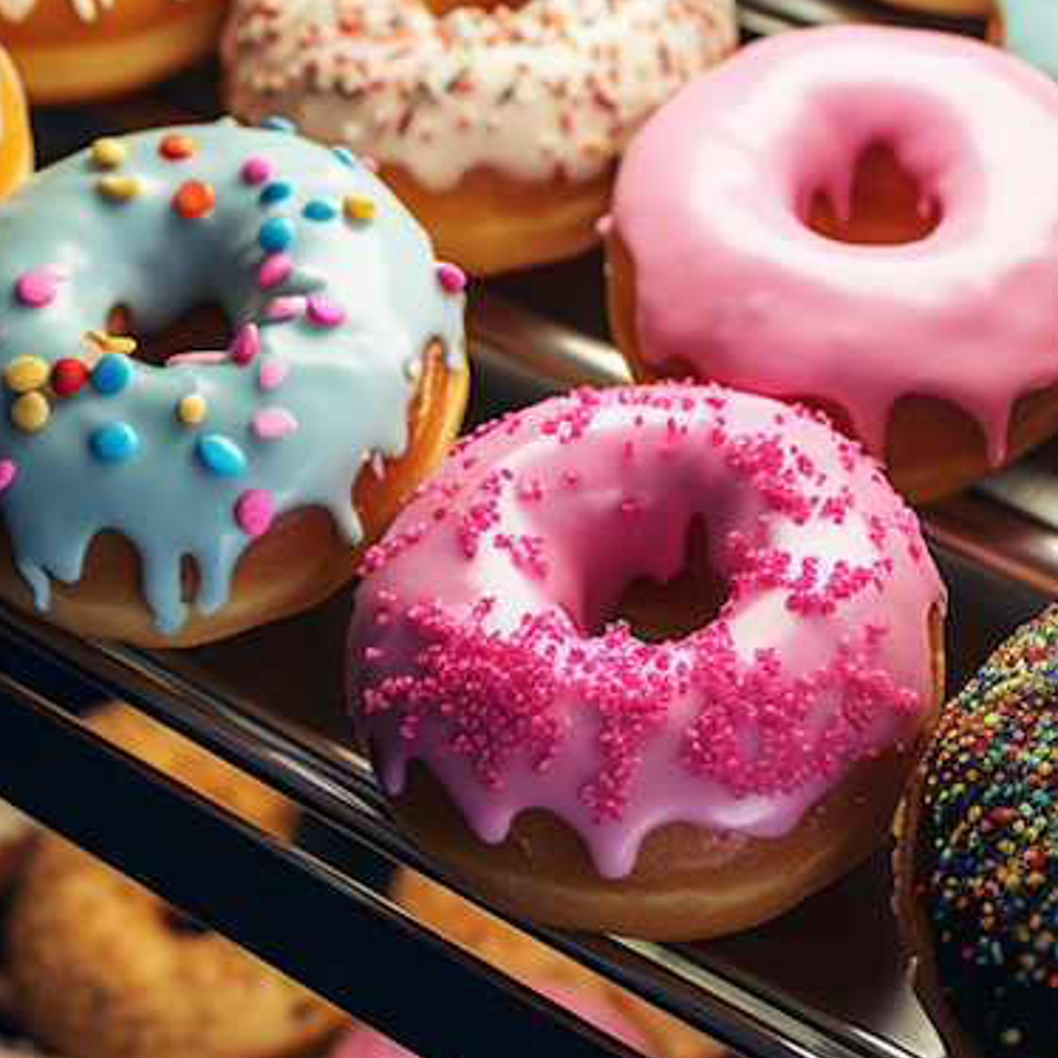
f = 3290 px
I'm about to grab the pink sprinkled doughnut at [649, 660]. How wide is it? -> 9.1 centimetres
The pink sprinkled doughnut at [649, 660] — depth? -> 49.9 centimetres
